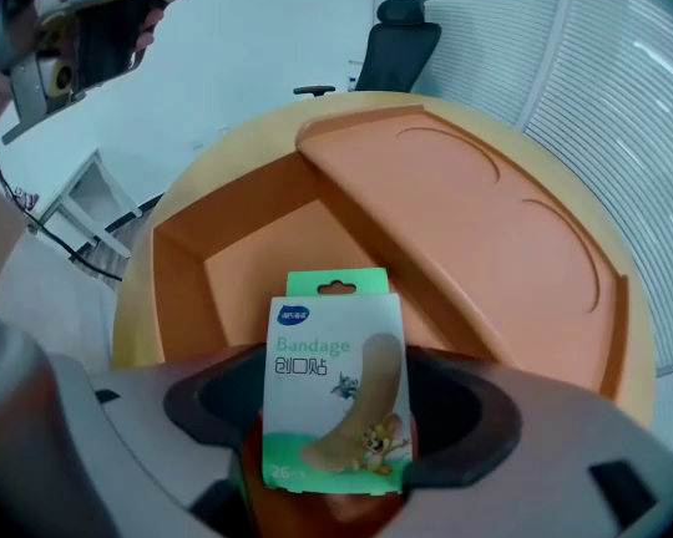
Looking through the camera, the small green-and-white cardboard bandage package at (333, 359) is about 78 millimetres away.
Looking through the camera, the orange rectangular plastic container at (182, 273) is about 123 millimetres away.
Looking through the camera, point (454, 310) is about 77 millimetres away.
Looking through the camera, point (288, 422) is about 69 millimetres away.
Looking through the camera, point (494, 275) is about 76 millimetres away.
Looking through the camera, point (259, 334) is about 128 millimetres away.
